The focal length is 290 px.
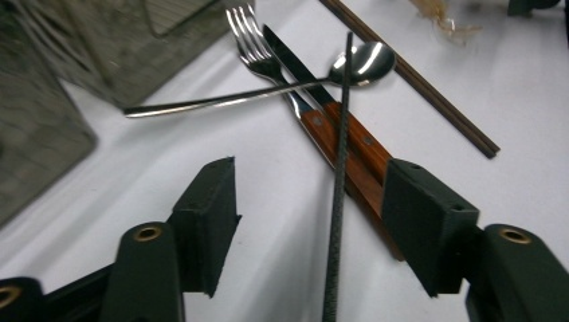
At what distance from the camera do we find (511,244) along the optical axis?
0.06 metres

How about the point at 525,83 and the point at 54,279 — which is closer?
the point at 54,279

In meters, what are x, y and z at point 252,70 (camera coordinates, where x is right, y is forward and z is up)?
(-0.022, 0.207, 0.064)

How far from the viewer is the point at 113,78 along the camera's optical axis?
16.2cm

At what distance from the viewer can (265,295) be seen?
128 mm

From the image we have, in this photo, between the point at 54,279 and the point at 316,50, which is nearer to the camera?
the point at 54,279

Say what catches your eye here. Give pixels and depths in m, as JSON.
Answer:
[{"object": "thin black rod", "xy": [338, 195], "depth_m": 0.147}]

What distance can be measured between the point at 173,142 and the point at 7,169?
7.2 centimetres

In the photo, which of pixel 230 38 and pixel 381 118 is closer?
pixel 381 118

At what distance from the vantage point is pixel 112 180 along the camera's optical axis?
15.3cm

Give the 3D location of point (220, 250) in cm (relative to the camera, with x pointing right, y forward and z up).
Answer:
(-1.8, 8.2, -2.5)

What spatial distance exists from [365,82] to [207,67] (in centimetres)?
11.3

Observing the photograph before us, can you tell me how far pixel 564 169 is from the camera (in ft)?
0.60

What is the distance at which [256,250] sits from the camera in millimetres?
139

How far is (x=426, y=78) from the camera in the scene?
0.22 meters

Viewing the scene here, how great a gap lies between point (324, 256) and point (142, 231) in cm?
9.4

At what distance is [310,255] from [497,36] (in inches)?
10.78

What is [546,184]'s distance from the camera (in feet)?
0.57
